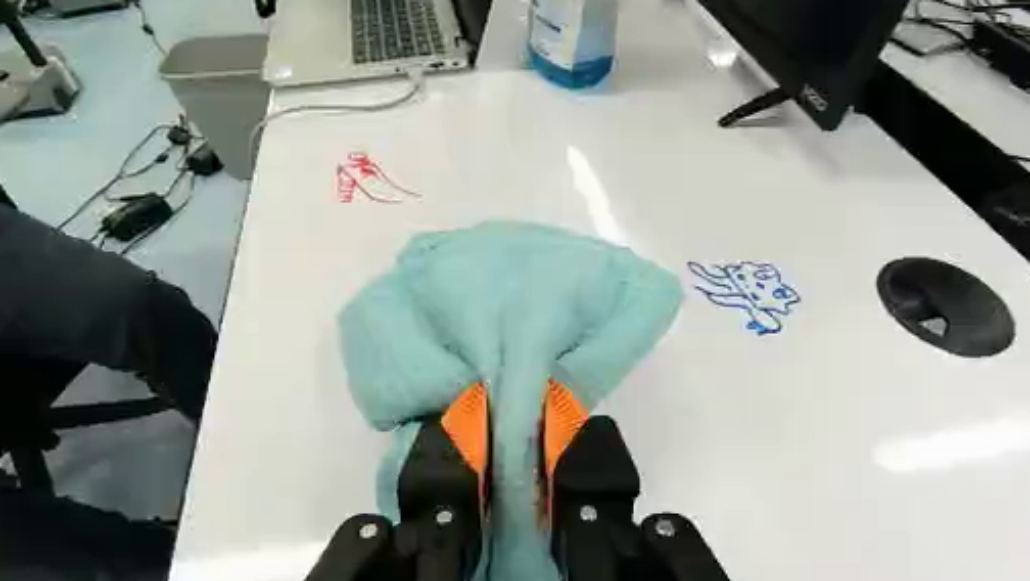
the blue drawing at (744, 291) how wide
Just about 2.6 inches.

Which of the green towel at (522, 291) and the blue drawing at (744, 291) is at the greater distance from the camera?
It's the blue drawing.

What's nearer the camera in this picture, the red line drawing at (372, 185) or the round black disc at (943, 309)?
The round black disc, by the look of it.

